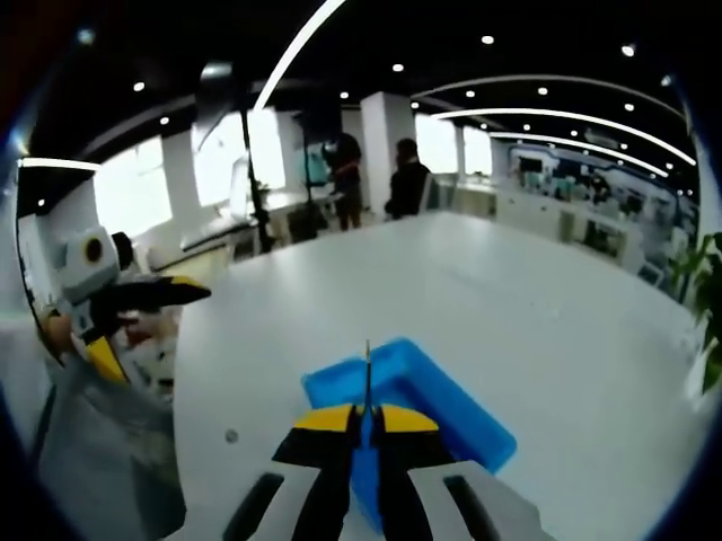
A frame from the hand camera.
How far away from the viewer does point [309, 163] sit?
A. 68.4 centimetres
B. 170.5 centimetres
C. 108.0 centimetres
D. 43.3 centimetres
B.
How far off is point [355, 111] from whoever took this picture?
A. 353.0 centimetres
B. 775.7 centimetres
A.
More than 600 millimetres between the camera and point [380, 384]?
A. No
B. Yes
A.
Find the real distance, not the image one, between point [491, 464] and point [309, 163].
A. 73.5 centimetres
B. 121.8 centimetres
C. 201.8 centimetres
C.
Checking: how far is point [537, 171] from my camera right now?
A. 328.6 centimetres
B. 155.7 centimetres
A.
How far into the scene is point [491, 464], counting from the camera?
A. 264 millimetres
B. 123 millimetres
B.
